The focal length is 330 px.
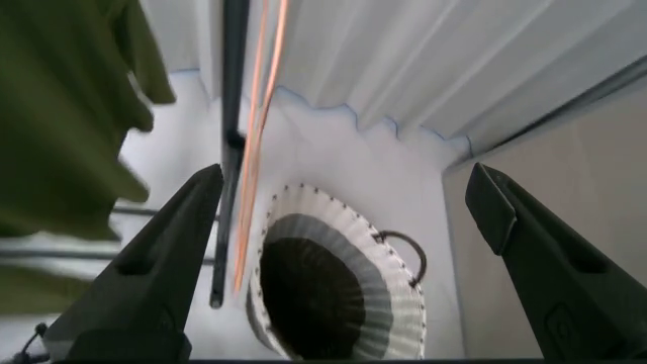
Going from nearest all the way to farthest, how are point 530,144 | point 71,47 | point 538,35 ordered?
point 71,47
point 538,35
point 530,144

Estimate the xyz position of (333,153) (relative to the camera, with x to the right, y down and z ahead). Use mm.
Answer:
(52, -115, 1321)

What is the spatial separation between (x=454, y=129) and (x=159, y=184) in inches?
45.73

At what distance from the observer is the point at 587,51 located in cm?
91.3

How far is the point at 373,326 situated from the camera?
901 millimetres

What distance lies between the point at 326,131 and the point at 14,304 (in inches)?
42.28

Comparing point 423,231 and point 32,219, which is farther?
point 423,231

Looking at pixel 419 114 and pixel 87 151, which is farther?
pixel 419 114

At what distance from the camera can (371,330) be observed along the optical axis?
0.903 m

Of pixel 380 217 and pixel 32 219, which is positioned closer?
pixel 32 219

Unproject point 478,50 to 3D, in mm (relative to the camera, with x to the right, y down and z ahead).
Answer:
(464, -386, 947)

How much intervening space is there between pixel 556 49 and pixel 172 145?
1229 millimetres

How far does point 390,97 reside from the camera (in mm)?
1224

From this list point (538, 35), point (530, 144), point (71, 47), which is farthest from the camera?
point (530, 144)

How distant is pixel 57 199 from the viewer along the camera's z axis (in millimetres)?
452

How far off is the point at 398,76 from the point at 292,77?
0.399m

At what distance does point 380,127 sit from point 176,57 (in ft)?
2.794

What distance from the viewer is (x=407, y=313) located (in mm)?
771

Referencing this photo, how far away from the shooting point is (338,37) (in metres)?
1.012

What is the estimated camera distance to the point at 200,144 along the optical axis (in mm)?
1165

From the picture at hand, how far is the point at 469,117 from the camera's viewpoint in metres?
1.272

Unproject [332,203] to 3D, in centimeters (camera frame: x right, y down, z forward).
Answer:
(2.8, 5.2, 77.7)

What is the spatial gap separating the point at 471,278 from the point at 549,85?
72.7 cm
